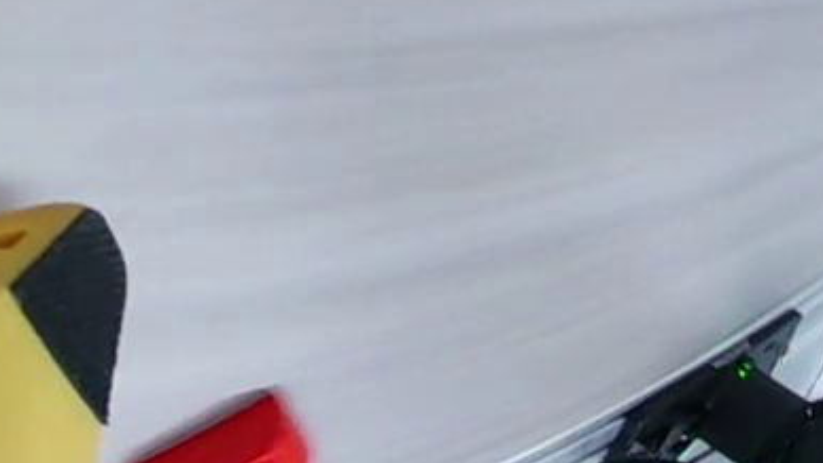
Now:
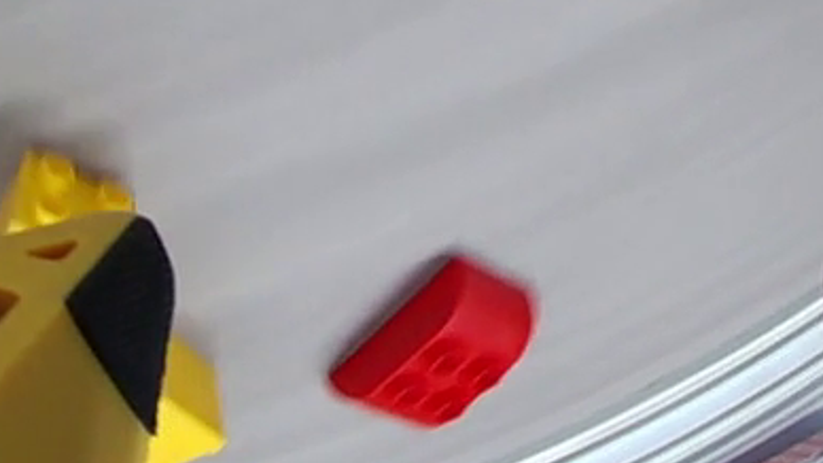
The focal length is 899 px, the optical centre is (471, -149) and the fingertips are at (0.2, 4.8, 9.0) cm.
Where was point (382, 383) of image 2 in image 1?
out of view
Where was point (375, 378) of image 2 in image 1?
out of view
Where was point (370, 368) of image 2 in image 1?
out of view
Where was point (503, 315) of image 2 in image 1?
[295, 449]
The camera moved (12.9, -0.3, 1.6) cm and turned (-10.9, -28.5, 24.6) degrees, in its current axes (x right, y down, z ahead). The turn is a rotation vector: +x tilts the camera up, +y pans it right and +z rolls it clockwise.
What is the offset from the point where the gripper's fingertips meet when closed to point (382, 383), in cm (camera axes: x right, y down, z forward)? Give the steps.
Match in image 1: out of view, so can't triangulate
Estimated depth ≈ 21.4 cm
Right of the camera ≈ -2.5 cm
Down from the camera ≈ 14.8 cm
Offset = (right, down, depth) − fingertips = (-2.5, 14.8, 21.4) − (0.2, 4.8, 9.0) = (-2.7, 10.0, 12.4) cm
Between the fingers? no
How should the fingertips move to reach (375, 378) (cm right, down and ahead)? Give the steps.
Match in image 1: out of view, so can't triangulate
Estimated depth ≈ 21.7 cm
Right of the camera ≈ -2.7 cm
Down from the camera ≈ 14.8 cm
Offset = (right, down, depth) − fingertips = (-2.7, 14.8, 21.7) − (0.2, 4.8, 9.0) = (-2.9, 10.0, 12.7) cm
Between the fingers? no
